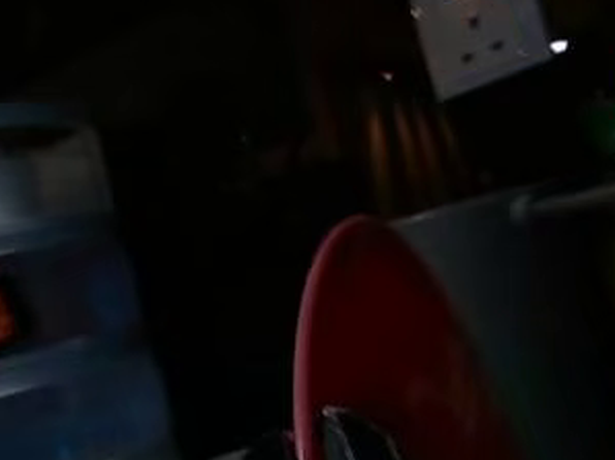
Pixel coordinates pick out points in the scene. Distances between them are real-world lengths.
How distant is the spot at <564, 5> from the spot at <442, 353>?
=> I'd say 430 mm.
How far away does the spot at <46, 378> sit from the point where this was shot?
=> I'd say 629 mm.
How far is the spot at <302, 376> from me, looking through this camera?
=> It's 118 mm away.
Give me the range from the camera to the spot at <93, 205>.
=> Depth: 681 mm.
